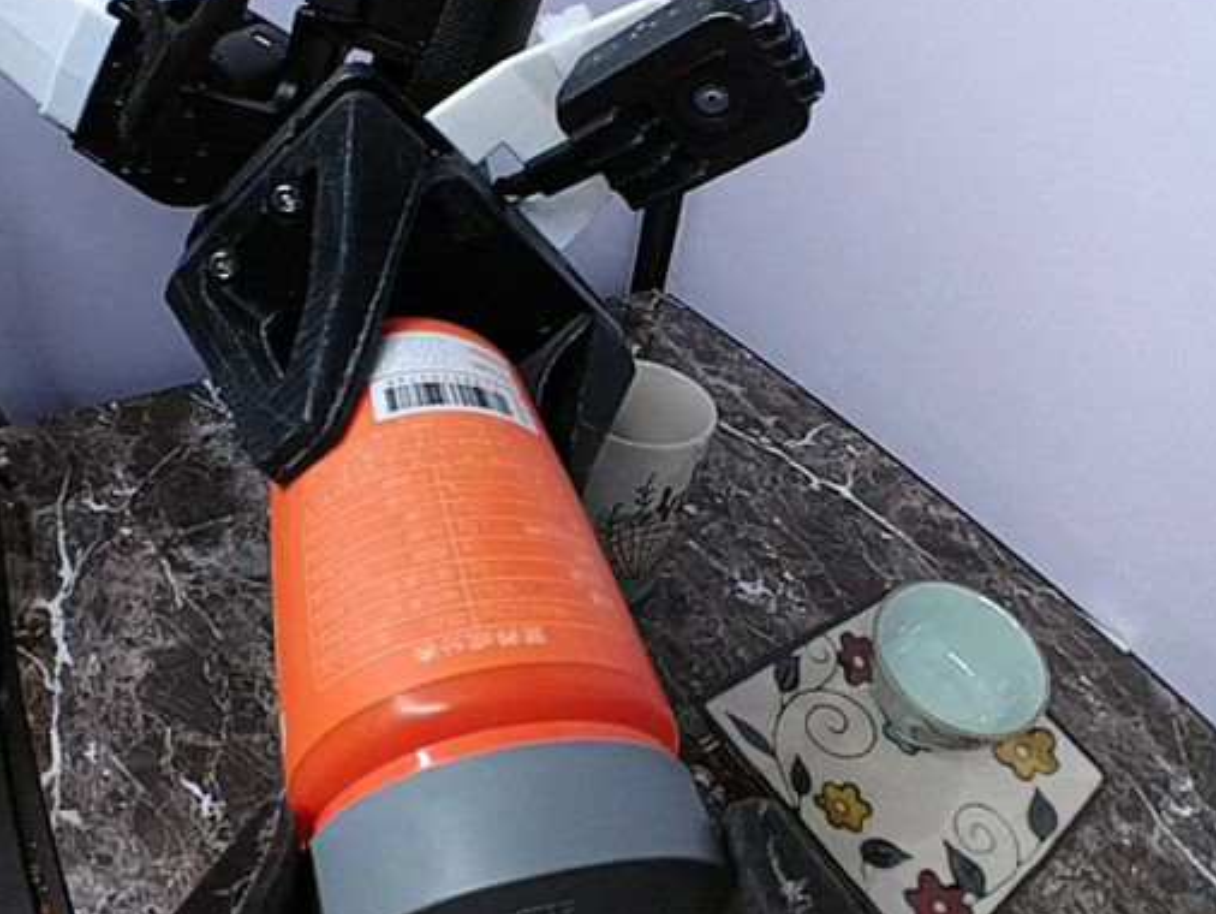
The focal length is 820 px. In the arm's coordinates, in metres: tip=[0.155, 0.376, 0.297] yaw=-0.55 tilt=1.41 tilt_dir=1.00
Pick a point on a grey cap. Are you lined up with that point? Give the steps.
Grey cap: at (527, 871)
Where the gripper would land if it went straight down: (516, 846)
Gap right in the image: about -0.001 m
Gap up in the image: about -0.014 m
Image right, in the arm's axes = (cos(yaw), sin(yaw)) = (cos(-0.55), sin(-0.55)) = (0.853, -0.523)
Image up, in the arm's axes = (-sin(yaw), cos(yaw)) = (0.523, 0.853)
Move = gap right * image right + gap up * image up = -0.001 * (0.853, -0.523) + (-0.014) * (0.523, 0.853) = (-0.008, -0.011) m
New position = tip + move = (0.155, 0.376) + (-0.008, -0.011) = (0.147, 0.365) m
Length of the move = sqrt((-0.008)^2 + (-0.011)^2) = 0.014 m
Lined up (within 0.02 m)? 0.014 < 0.02, so yes
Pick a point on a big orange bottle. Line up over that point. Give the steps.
Big orange bottle: at (505, 828)
Where the gripper would land if it went straight down: (516, 846)
Gap right in the image: about -0.004 m
Gap up in the image: about -0.009 m (measured parallel to the ground, though from here the point appears above the landing spot)
Image right, in the arm's axes = (cos(yaw), sin(yaw)) = (cos(-0.55), sin(-0.55)) = (0.853, -0.523)
Image up, in the arm's axes = (-sin(yaw), cos(yaw)) = (0.523, 0.853)
Move = gap right * image right + gap up * image up = -0.004 * (0.853, -0.523) + (-0.009) * (0.523, 0.853) = (-0.008, -0.006) m
New position = tip + move = (0.155, 0.376) + (-0.008, -0.006) = (0.147, 0.370) m
Length of the move = sqrt((-0.008)^2 + (-0.006)^2) = 0.010 m
Lined up already (within 0.02 m)? 0.010 < 0.02, so yes
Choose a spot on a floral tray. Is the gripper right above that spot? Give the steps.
Floral tray: at (933, 833)
Where the gripper would land if it went straight down: (516, 846)
Gap right in the image: about 0.270 m
Gap up in the image: about 0.139 m
Image right, in the arm's axes = (cos(yaw), sin(yaw)) = (cos(-0.55), sin(-0.55)) = (0.853, -0.523)
Image up, in the arm's axes = (-sin(yaw), cos(yaw)) = (0.523, 0.853)
Move = gap right * image right + gap up * image up = 0.270 * (0.853, -0.523) + 0.139 * (0.523, 0.853) = (0.303, -0.023) m
New position = tip + move = (0.155, 0.376) + (0.303, -0.023) = (0.458, 0.353) m
Length of the move = sqrt(0.303^2 + (-0.023)^2) = 0.304 m
Lined up (within 0.02 m)? 0.304 >= 0.02, so no
